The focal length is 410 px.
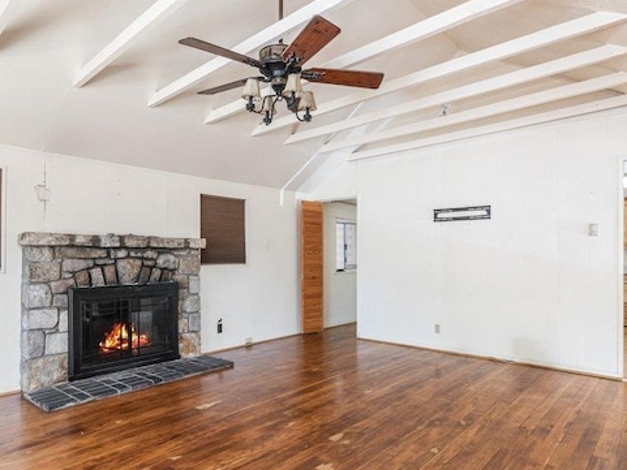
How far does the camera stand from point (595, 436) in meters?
2.99

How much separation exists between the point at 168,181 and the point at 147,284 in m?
1.35

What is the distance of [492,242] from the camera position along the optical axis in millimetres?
5242

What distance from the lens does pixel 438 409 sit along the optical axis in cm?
346

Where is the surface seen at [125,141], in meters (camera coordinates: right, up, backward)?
(-1.99, 0.99, -4.33)

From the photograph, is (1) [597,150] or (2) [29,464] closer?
(2) [29,464]

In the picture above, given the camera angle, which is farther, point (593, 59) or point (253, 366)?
point (253, 366)

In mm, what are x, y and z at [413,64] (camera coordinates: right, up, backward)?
(1214, 2071, -5131)

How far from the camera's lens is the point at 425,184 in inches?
229

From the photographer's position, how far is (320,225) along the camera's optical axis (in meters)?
6.94

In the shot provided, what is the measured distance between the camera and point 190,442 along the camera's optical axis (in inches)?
110

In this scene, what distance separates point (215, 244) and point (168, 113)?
197 centimetres

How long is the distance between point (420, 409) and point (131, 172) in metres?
3.95

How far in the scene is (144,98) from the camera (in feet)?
12.9

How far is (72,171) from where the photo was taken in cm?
425

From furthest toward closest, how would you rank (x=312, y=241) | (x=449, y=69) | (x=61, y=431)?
1. (x=312, y=241)
2. (x=449, y=69)
3. (x=61, y=431)

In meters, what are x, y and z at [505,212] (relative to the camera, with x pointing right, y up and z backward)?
(2.35, 0.27, -5.17)

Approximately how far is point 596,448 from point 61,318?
4.54m

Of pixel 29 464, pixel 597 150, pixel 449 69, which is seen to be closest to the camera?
pixel 29 464

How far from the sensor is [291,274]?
666 centimetres

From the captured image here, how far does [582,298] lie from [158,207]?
4.98 meters

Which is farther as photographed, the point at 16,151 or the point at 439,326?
the point at 439,326

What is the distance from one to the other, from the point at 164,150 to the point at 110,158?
1.93 ft
